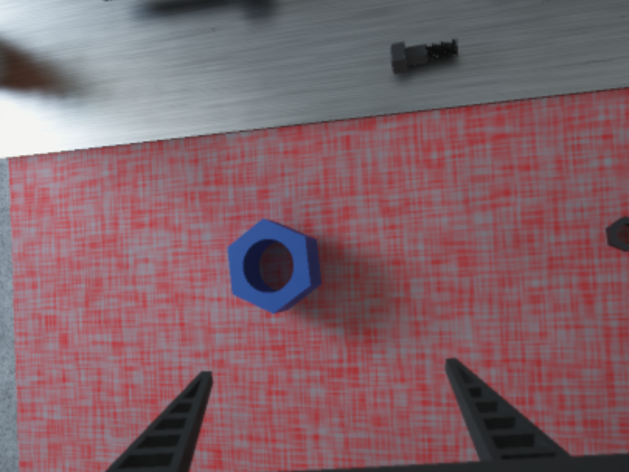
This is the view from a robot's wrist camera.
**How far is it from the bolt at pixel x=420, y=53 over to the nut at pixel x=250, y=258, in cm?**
Roughly 12.2 cm.

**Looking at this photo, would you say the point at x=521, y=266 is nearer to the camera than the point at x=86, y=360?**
Yep.

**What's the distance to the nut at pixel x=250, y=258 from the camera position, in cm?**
Roughly 25.3 cm.

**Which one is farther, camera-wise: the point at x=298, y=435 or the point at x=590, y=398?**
The point at x=298, y=435.

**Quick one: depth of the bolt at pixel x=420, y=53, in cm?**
Roughly 23.7 cm.

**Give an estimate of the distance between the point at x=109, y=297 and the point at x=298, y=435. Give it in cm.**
Roughly 12.7 cm.

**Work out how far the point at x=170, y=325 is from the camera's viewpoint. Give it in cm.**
Roughly 27.5 cm.

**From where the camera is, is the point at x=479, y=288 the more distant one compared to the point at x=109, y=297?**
Nope.

